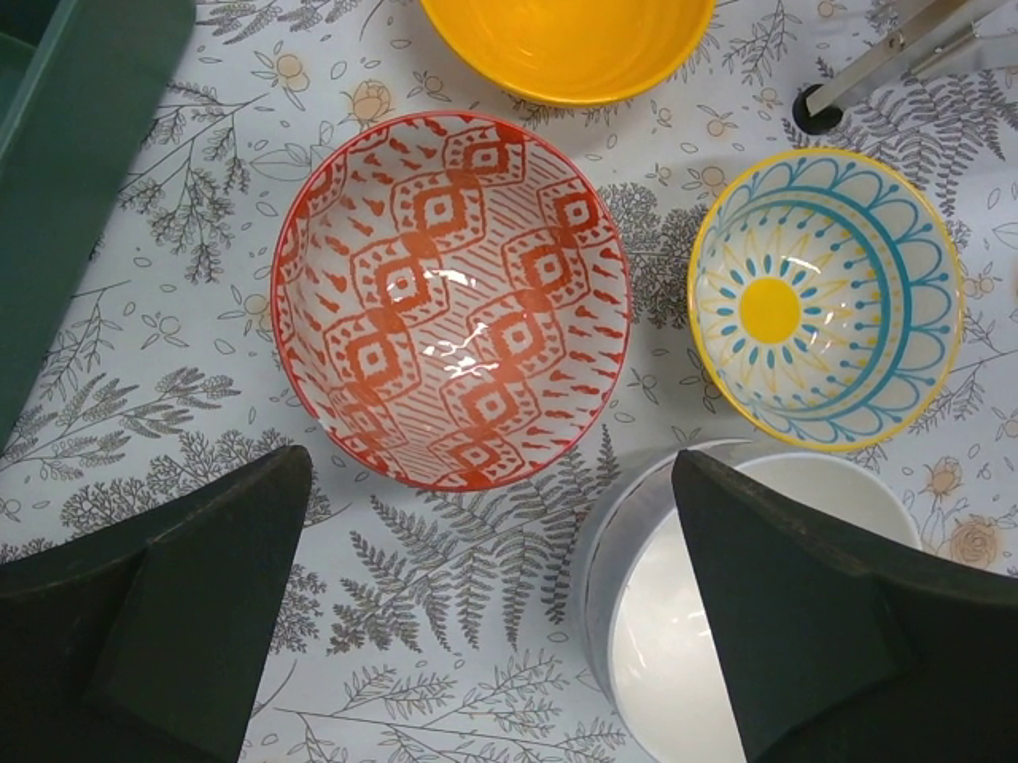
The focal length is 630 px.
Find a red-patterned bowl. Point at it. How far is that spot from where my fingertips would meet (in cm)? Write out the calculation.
Where the fingertips would meet: at (490, 462), depth: about 14.9 cm
Red-patterned bowl: at (450, 278), depth: about 23.8 cm
Ahead = object depth - fingertip depth = 23.8 - 14.9 = 8.9 cm
Right of the fingertips: about -1.6 cm
Down from the fingertips: about -5.9 cm
Total distance = sqrt(ahead^2 + right^2 + down^2) = sqrt(8.9^2 + (-1.6)^2 + (-5.9)^2) = 10.8 cm
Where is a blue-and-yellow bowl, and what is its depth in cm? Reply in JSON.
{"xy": [824, 274], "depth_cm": 29.2}
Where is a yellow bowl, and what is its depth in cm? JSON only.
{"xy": [552, 51], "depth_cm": 27.8}
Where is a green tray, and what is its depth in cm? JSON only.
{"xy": [86, 64], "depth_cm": 20.1}
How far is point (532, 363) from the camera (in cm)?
24.0
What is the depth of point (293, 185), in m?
0.273
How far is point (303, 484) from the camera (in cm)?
14.7
